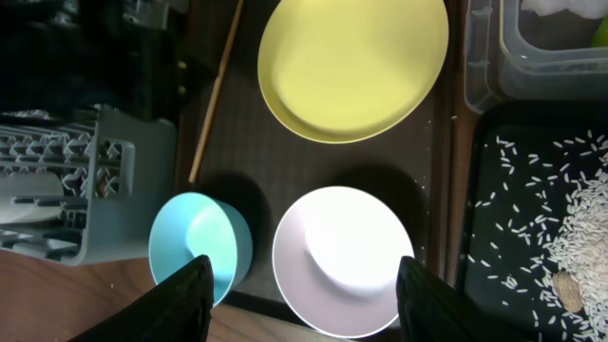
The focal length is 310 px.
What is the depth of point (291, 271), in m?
0.282
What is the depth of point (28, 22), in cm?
18.4
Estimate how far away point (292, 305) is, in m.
0.263
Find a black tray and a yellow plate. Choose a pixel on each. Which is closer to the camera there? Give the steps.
Black tray: pixel (533, 123), depth ≈ 23.9 cm
Yellow plate: pixel (351, 57), depth ≈ 30.7 cm
Depths: 23.9 < 30.7
Closer to the camera: black tray
